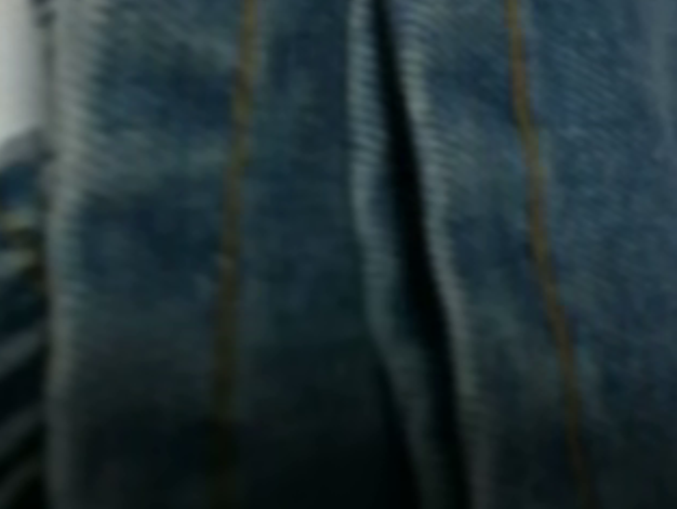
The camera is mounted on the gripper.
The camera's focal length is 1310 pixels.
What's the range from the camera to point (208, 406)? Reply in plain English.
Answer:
Roughly 8.9 centimeters.
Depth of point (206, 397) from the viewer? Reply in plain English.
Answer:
Roughly 8.9 centimeters from the viewpoint.
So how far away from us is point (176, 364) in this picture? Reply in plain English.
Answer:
Looks like 8.9 centimeters.
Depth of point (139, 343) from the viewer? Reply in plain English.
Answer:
Its depth is about 8.9 centimeters.
